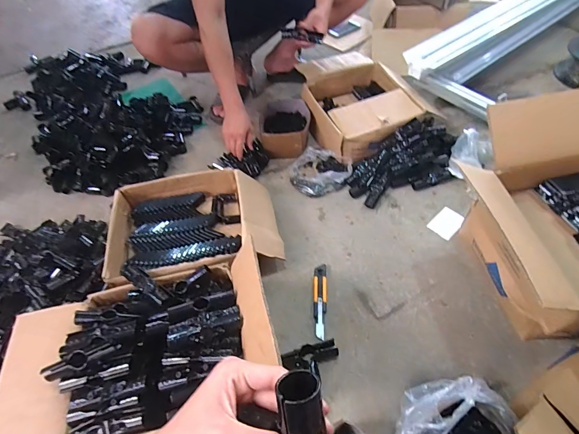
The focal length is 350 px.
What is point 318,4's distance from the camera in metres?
1.090

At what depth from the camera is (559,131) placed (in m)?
0.691

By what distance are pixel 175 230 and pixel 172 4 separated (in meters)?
0.775

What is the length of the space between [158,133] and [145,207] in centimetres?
37.1

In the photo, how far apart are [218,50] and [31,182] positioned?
773 mm

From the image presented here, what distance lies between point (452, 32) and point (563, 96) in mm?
642

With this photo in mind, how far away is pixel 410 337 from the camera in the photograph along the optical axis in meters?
0.783

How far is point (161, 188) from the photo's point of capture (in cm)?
97.1

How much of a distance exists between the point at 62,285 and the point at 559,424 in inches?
40.11

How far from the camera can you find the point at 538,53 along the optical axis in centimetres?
134.2

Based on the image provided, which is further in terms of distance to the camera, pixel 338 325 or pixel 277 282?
pixel 277 282

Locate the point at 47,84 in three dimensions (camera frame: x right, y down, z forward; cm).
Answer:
(-94.2, -51.8, 137.1)

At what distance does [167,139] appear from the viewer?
1.214 meters

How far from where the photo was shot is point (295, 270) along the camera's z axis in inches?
35.75

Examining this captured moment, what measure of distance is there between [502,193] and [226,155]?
0.813 m

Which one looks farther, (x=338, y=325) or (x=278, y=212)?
(x=278, y=212)

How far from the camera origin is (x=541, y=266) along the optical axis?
1.786 ft

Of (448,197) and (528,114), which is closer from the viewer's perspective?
(528,114)

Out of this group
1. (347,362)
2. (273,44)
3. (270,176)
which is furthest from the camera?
(273,44)

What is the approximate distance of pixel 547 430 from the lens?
19.81 inches

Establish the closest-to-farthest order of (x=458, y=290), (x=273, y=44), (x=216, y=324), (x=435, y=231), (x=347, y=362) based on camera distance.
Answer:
(x=216, y=324) < (x=347, y=362) < (x=458, y=290) < (x=435, y=231) < (x=273, y=44)

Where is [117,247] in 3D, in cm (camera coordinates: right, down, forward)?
(-42.6, 7.6, 86.6)

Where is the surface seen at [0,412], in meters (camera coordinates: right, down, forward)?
(-0.499, 0.337, 0.608)
